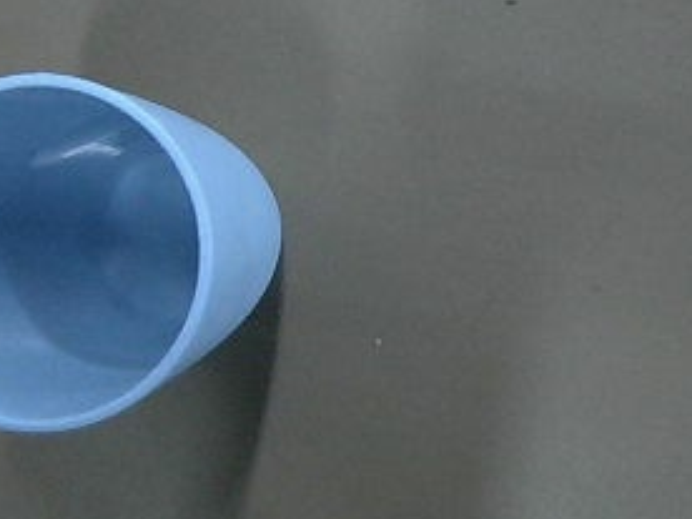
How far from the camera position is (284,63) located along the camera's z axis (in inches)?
14.22

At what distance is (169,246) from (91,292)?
0.084 feet

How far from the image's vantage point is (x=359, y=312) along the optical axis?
0.362 meters

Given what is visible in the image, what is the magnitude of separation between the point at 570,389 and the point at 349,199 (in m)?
0.089

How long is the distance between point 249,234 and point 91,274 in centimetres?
7.2

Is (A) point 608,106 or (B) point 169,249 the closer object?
(A) point 608,106

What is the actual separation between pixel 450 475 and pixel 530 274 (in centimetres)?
6.5

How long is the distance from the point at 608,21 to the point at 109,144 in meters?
0.153

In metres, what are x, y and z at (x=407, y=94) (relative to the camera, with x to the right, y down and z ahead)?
(0.018, -0.051, 0.354)

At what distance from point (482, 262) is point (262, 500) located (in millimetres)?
99

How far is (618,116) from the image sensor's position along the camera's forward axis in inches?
13.44

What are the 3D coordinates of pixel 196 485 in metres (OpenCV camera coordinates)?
(-0.044, 0.068, 0.376)

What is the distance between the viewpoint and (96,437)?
38.2cm

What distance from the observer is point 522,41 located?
1.134 ft

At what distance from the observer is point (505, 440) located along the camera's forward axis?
14.01 inches

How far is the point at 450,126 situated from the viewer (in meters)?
0.352

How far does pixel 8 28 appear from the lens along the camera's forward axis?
1.241ft

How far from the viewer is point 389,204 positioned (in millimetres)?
358

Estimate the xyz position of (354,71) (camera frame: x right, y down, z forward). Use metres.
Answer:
(0.002, -0.058, 0.357)
